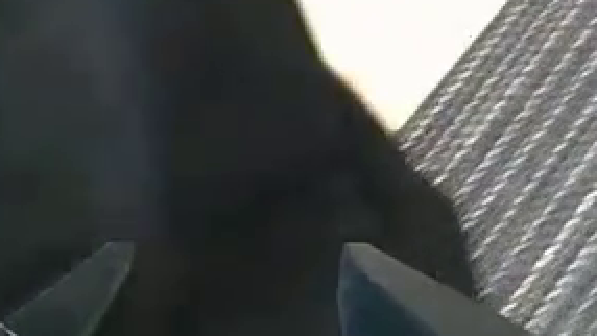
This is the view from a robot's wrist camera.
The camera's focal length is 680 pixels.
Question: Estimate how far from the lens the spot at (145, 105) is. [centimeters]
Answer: 18.4 centimeters

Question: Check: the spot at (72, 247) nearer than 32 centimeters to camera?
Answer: Yes

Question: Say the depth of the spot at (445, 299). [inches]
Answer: 3.5 inches

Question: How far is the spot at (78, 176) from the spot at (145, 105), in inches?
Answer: 1.1 inches

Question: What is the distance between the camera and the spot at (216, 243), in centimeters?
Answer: 17.9 centimeters

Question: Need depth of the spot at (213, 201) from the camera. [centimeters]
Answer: 18.2 centimeters

